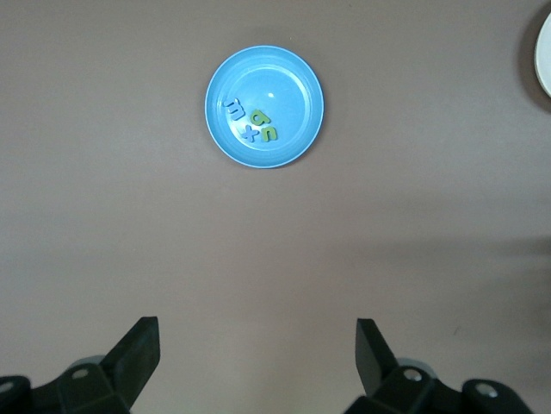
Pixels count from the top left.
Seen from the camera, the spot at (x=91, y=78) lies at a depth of 591 mm.
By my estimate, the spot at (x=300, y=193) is 595 mm from the camera.
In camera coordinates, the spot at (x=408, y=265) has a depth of 600 mm.
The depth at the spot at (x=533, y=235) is 580 mm.
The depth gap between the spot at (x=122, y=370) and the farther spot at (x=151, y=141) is 482 mm.
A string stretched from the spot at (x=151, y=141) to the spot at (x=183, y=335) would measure 373 mm.
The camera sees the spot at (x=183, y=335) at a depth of 644 mm.
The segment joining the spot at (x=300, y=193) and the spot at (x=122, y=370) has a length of 495 mm.
